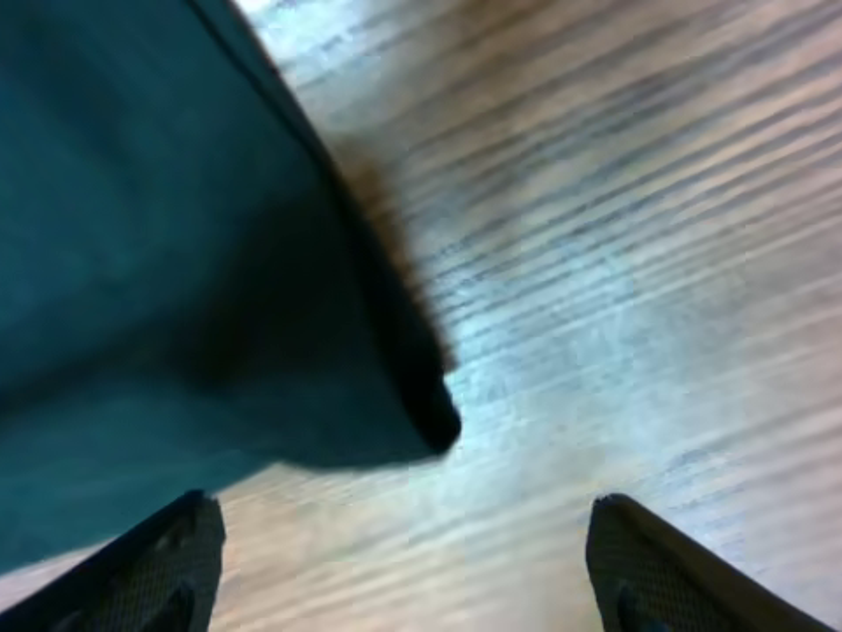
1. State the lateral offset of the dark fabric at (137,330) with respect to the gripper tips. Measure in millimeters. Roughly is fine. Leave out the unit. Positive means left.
64
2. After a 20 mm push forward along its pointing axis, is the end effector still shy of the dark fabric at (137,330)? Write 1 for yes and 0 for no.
1
